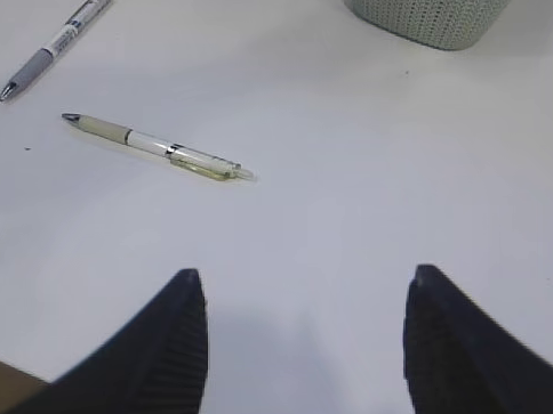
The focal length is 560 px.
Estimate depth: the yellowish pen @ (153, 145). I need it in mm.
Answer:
409 millimetres.
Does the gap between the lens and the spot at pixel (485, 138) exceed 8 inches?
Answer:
Yes.
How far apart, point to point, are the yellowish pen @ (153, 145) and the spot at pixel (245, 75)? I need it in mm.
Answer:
103 millimetres.
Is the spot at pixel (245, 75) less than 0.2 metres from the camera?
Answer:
No.
